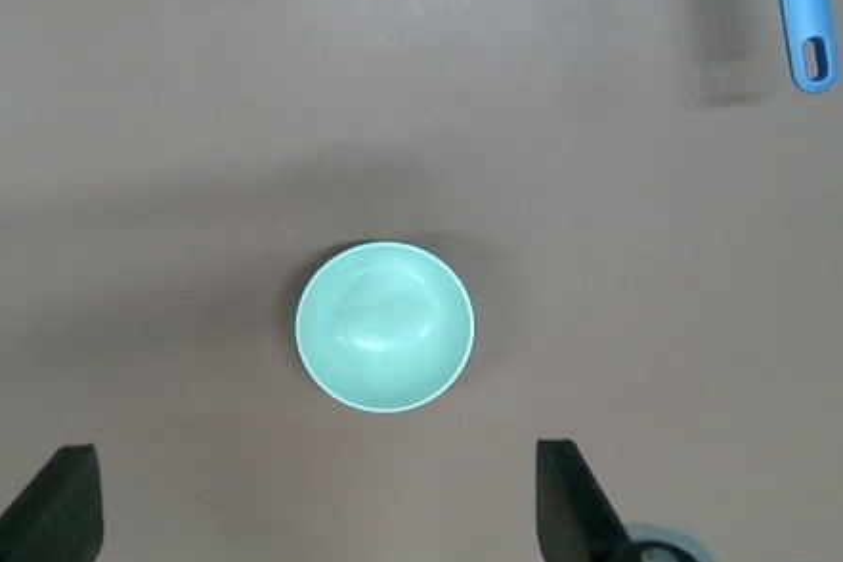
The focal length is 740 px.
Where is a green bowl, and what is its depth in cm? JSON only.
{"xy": [387, 312], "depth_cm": 60.1}
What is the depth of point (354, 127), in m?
0.582
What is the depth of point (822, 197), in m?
0.588
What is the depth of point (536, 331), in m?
0.610
